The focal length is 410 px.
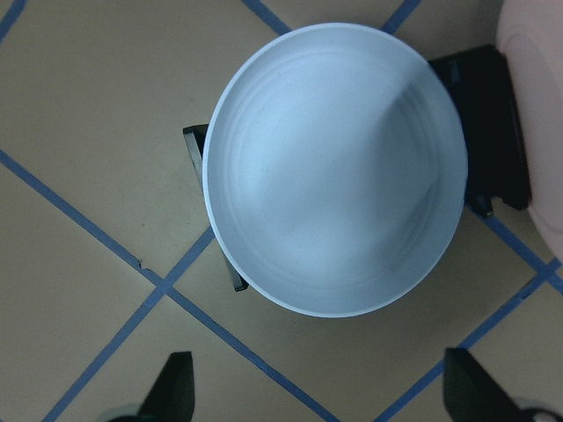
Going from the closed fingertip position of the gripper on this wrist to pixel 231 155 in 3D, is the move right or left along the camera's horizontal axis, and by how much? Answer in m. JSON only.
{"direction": "left", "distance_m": 0.047}

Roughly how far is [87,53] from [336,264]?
26.0 centimetres

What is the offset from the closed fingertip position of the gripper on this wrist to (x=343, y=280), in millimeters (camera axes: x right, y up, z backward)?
(33, 7, -148)

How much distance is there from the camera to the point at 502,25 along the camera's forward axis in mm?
240

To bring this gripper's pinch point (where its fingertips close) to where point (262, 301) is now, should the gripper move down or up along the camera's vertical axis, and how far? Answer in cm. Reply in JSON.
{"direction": "down", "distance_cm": 2.4}

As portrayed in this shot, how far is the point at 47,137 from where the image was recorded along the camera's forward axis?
13.55 inches

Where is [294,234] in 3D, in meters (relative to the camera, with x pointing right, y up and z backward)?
(0.008, -0.016, -0.306)

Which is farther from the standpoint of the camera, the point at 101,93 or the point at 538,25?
the point at 101,93

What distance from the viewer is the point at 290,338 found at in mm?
379

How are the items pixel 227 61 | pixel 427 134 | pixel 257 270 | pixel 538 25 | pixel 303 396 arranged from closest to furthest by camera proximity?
pixel 538 25
pixel 257 270
pixel 427 134
pixel 227 61
pixel 303 396

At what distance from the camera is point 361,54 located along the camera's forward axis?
11.07 inches

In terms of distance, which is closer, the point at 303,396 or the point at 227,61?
the point at 227,61

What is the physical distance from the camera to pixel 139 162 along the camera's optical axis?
1.136 feet

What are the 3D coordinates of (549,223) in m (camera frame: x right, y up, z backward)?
(0.158, -0.007, -0.243)

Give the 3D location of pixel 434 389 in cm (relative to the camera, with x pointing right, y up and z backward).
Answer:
(14.2, -16.7, -38.5)

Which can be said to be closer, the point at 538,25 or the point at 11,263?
the point at 538,25

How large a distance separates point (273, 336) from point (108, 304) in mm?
155

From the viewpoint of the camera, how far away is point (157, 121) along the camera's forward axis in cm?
33.8

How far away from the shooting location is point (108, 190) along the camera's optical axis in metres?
0.353

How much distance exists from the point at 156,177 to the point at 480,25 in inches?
11.25

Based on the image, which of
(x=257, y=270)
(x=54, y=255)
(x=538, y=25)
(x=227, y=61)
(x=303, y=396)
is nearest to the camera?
(x=538, y=25)

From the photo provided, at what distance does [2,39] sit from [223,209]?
0.242 metres

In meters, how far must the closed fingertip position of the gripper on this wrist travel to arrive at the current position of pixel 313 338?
0.226

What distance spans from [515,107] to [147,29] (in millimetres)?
272

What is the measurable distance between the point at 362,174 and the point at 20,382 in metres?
0.385

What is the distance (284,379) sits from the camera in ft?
1.274

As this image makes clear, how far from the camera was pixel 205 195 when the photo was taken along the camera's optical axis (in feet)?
0.817
